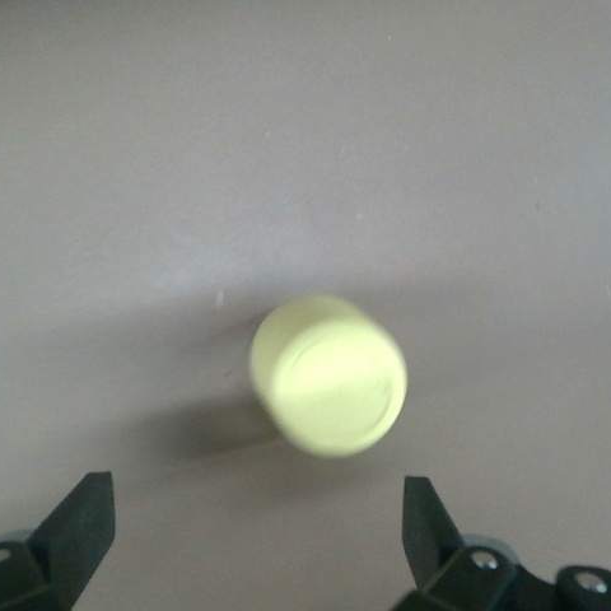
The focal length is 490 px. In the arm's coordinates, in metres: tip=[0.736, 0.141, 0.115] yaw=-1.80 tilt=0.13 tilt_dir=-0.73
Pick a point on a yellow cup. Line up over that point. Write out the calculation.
Yellow cup: pixel (327, 369)
Spot straight below the gripper: (262, 410)
Gap right in the image ≈ 0.027 m
Gap up in the image ≈ 0.033 m
Image right, in the arm's axes = (cos(yaw), sin(yaw)) = (cos(-1.80), sin(-1.80)) = (-0.227, -0.974)
Image up, in the arm's axes = (-sin(yaw), cos(yaw)) = (0.974, -0.227)
Move = gap right * image right + gap up * image up = 0.027 * (-0.227, -0.974) + 0.033 * (0.974, -0.227) = (0.026, -0.034) m
New position = tip + move = (0.736, 0.141) + (0.026, -0.034) = (0.762, 0.107) m
Distance to move = sqrt(0.026^2 + (-0.034)^2) = 0.043 m
Lined up to begin with (within 0.02 m)? 0.043 >= 0.02, so no
